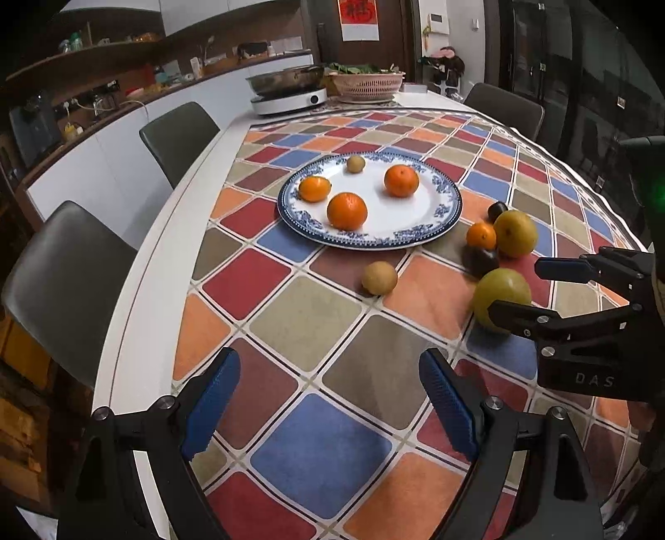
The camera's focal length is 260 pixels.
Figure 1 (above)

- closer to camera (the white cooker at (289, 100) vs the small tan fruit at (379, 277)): small tan fruit
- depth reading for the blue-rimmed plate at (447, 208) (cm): 25
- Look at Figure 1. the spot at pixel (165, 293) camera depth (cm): 23
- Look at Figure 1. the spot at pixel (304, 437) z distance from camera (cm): 14
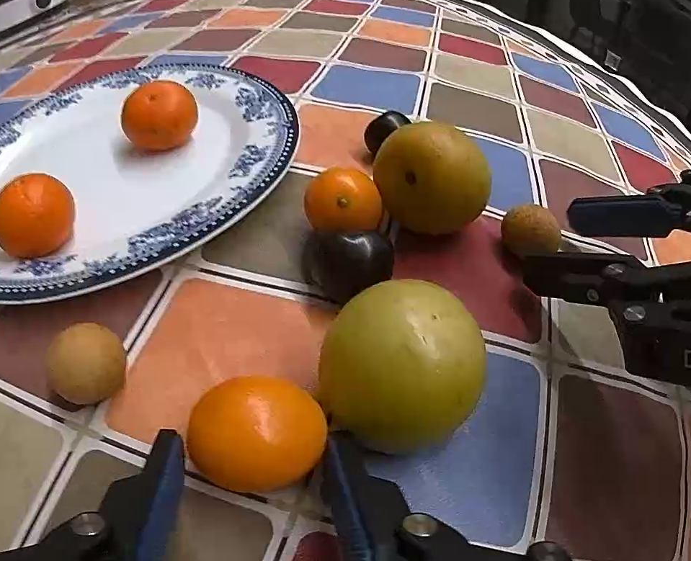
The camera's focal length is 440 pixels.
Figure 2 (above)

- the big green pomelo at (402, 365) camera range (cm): 10
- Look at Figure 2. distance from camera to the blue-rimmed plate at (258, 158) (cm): 20
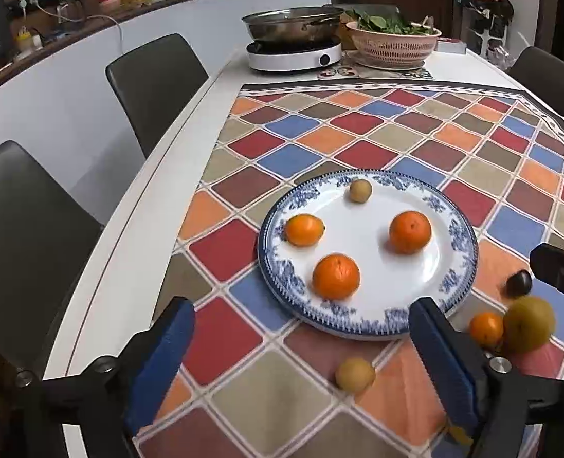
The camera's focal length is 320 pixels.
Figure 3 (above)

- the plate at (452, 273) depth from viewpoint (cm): 26
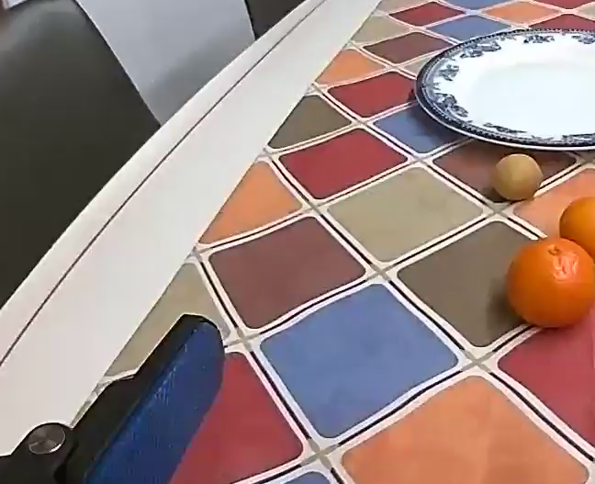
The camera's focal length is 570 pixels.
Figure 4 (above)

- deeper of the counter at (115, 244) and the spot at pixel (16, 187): spot at pixel (16, 187)
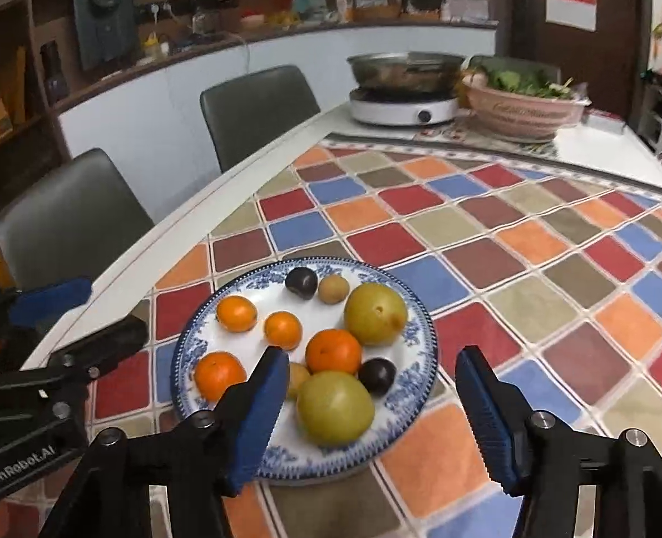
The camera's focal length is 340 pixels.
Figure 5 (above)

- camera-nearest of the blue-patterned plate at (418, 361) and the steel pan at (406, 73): blue-patterned plate
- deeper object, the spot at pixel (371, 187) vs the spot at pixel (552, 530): spot at pixel (371, 187)
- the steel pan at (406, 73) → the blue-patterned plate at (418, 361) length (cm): 55
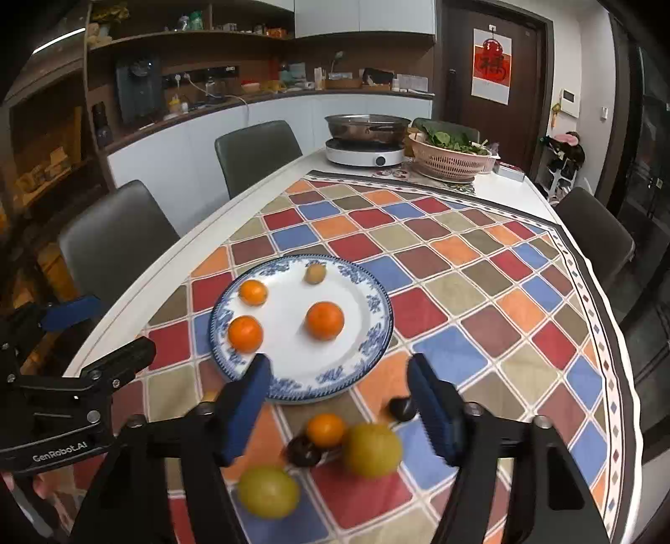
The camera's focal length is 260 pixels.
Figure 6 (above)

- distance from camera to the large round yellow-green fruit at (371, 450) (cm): 16
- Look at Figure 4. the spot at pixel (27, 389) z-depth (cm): 27
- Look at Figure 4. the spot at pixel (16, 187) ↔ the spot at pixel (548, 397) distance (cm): 72
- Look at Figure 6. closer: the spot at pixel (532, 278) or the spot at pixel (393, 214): spot at pixel (532, 278)
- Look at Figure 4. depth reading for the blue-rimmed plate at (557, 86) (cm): 39
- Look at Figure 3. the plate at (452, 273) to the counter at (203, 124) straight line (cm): 48
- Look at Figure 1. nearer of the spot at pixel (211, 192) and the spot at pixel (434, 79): spot at pixel (211, 192)
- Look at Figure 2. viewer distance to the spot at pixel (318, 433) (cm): 11
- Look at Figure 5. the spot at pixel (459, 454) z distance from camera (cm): 19
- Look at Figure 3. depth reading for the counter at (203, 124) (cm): 55
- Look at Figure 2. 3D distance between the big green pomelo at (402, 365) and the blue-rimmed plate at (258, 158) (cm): 14
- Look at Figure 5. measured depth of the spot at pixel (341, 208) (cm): 44
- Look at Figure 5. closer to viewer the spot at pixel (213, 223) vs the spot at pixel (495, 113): spot at pixel (213, 223)
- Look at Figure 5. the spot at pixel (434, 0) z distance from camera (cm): 143
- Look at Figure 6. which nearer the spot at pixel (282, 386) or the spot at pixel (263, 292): spot at pixel (282, 386)
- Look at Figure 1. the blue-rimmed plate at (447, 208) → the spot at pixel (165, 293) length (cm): 32
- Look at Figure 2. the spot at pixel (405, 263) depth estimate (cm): 18
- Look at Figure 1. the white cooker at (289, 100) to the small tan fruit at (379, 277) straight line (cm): 67
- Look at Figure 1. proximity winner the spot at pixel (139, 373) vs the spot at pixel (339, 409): spot at pixel (339, 409)
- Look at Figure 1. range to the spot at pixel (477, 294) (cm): 16
